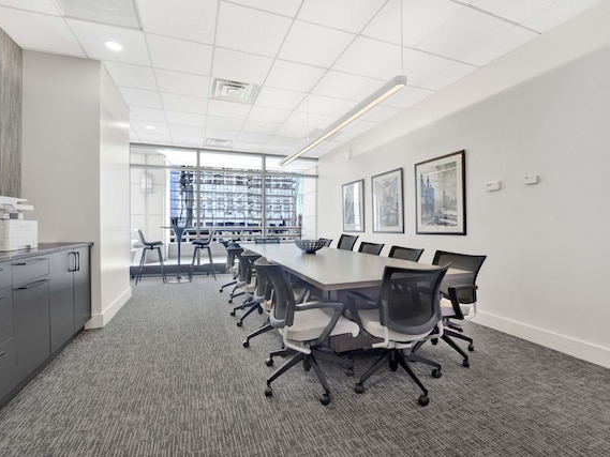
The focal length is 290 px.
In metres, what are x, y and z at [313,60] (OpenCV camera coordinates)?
(0.09, -1.85, 3.21)

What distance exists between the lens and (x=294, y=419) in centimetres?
170

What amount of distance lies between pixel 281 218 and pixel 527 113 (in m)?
5.58

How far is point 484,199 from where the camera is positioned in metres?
3.34

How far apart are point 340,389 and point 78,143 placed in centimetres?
353

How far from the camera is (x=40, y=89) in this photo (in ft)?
9.86

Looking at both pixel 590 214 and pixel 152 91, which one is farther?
pixel 152 91

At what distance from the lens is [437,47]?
297cm

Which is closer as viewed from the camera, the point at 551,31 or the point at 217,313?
the point at 551,31

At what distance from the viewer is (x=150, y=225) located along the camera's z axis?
6797 mm

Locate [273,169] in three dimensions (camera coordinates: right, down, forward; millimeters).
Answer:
(-795, -1490, 7353)

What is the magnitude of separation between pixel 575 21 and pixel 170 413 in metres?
4.35

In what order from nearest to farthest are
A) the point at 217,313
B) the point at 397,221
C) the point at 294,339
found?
the point at 294,339 → the point at 217,313 → the point at 397,221

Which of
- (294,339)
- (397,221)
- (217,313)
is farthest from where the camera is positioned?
(397,221)

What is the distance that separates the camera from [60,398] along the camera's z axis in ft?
6.16

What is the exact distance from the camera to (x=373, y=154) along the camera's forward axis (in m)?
5.33

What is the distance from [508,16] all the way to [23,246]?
4430 mm

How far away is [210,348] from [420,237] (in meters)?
3.15

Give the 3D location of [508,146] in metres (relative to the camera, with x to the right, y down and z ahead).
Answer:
(2.13, -0.87, 3.09)

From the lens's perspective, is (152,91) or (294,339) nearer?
(294,339)

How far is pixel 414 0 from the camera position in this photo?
237cm

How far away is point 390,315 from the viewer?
6.07ft

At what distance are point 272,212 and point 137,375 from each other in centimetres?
549
